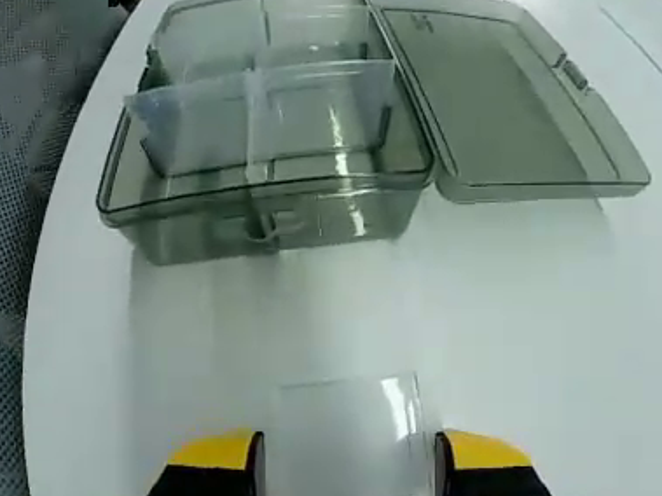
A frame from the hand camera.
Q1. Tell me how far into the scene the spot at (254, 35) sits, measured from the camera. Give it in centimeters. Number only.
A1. 21.0

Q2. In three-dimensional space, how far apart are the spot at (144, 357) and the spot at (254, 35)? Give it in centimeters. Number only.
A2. 20.1

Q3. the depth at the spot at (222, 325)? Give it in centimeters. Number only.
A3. 13.8

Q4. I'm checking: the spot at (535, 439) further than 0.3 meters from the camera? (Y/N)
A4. N

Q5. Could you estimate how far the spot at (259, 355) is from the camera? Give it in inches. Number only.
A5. 5.2

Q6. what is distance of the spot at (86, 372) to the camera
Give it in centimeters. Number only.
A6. 12.7

